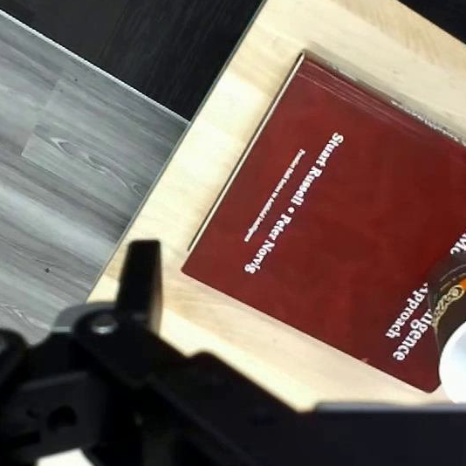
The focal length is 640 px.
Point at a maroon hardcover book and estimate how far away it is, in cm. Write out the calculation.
Pixel: (361, 194)
Edge pixels: (325, 341), (441, 128)
Size in the image = sqrt((441 - 325)^2 + (341 - 128)^2) = 243 px
Real size ≈ 19.7 cm
Depth = focal length * real size / size in the image = 640 * 19.7 / 243 = 51.9 cm
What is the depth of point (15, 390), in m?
0.101
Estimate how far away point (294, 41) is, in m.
0.486
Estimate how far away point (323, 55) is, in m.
0.488
